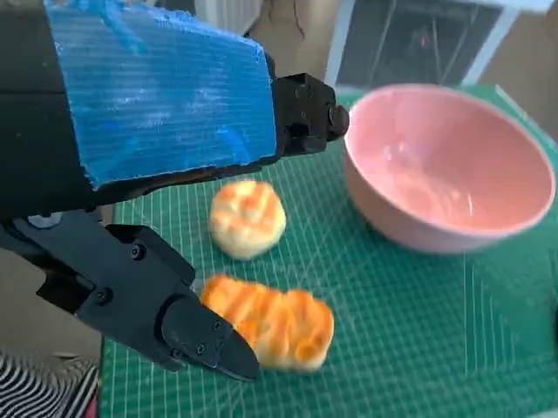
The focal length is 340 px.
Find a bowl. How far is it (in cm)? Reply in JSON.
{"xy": [449, 178], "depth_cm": 40.2}
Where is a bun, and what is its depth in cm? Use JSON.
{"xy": [248, 218], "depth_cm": 32.3}
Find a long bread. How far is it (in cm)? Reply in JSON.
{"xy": [272, 320], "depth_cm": 26.3}
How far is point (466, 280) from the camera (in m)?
0.341
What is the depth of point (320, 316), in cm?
27.3
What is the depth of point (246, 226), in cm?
32.0
